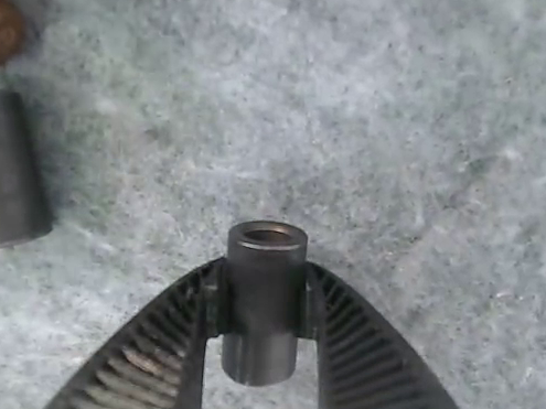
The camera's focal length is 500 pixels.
point (429,43) z-depth:
12.5 cm
point (248,114)-point (199,374) closer to camera:
Point (199,374)
spatial distance point (73,35) to point (31,257):
5.7 cm
camera range to point (24,4):
12.1 cm
